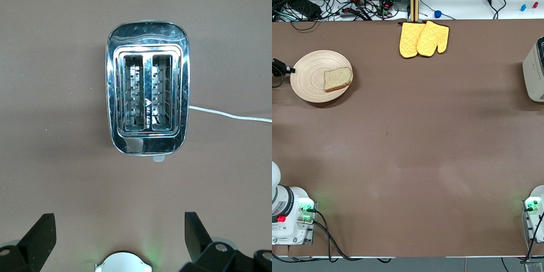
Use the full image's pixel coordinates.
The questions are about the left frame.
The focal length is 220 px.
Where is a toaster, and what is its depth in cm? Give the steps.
Location: (147, 88)
Edge pixels: (147, 21), (147, 155)
Size in the image = 155 - 21 = 134 px
Real size ≈ 24.3 cm
Distance from the camera = focal length * real size / size in the image = 220 * 24.3 / 134 = 39.9 cm
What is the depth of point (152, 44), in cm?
38.0
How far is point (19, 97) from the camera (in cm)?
58.5
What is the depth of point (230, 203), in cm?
66.2
